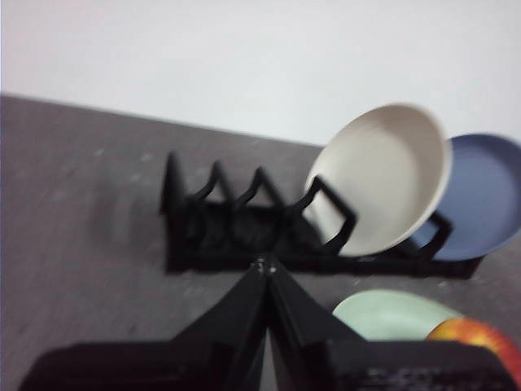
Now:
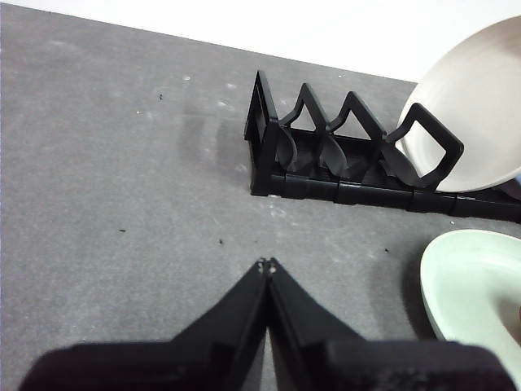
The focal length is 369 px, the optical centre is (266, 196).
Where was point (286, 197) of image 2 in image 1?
[201, 273]
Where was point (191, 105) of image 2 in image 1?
[104, 181]
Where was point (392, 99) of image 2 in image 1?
[303, 164]
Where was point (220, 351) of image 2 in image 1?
on the gripper
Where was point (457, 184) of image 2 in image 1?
[358, 248]
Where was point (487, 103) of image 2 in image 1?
[374, 174]
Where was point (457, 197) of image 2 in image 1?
[358, 260]
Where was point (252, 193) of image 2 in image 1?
[167, 272]
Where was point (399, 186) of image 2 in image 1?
[306, 253]
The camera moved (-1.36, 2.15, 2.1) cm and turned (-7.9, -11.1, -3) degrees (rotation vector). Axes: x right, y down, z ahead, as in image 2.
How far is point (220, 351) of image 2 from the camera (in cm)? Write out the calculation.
In image 1: it moves with the camera, so can't triangulate
Estimated depth: about 6.2 cm
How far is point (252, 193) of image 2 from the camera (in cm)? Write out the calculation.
In image 1: (167, 272)
Lens distortion: small
Without the rotation = (167, 272) rotated by (7.9, 11.1, 3) degrees = (240, 215)
Parallax in y = 215 - 193 = 22 px
Pixels from centre = 215 - 196 = 19 px
Depth = (focal length * move down - pixels from centre * move ahead) / parallax = (369 * 2.15 - 19 * 2.1) / 22 = (793.35 - 39.9) / 22 = 753.45 / 22 = 34.2 cm
